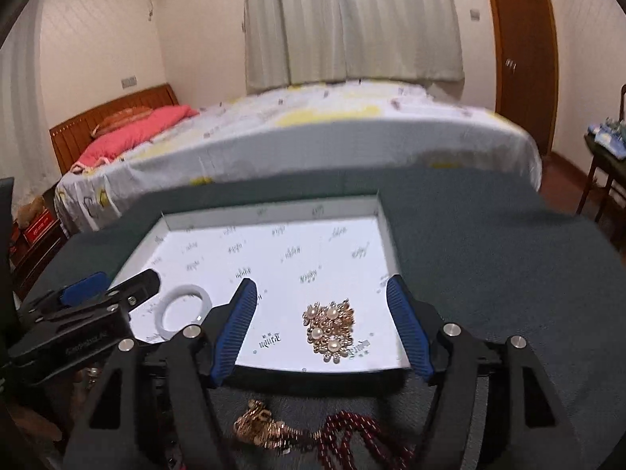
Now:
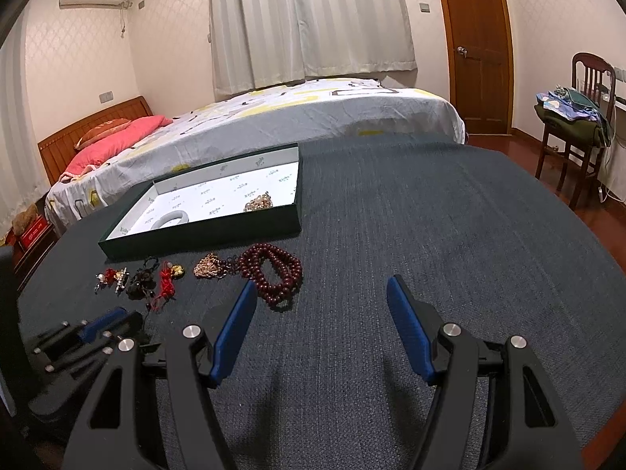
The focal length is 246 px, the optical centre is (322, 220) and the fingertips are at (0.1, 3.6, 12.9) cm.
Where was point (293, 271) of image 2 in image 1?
[403, 461]
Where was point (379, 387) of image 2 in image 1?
out of view
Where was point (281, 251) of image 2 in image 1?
[385, 433]
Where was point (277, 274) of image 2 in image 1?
[375, 461]
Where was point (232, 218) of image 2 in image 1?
[298, 376]
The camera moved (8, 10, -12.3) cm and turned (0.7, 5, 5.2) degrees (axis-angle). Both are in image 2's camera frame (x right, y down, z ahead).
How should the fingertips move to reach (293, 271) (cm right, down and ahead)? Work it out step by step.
In image 1: (403, 461)
Lens distortion: too large to triangulate
Depth by eye ~ 21.0 cm
Right of the camera = (x - centre x) * depth / focal length = (293 - 322) * 21.0 / 246 = -2.5 cm
Down from the camera = (y - centre y) * depth / focal length = (271 - 220) * 21.0 / 246 = 4.4 cm
Offset = (right, down, depth) - fingertips = (-2.5, 4.4, 21.0) - (0.1, 3.6, 12.9) = (-2.6, 0.8, 8.1) cm
Would the fingertips close on that exact spot? no
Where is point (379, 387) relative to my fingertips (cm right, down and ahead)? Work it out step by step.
In image 1: out of view, so can't triangulate
Depth by eye ~ 12.4 cm
Right of the camera ~ 3.6 cm
Down from the camera ~ 10.3 cm
Offset = (right, down, depth) - fingertips = (3.6, 10.3, 12.4) - (0.1, 3.6, 12.9) = (3.5, 6.7, -0.5) cm
Would the fingertips close on that exact spot? no
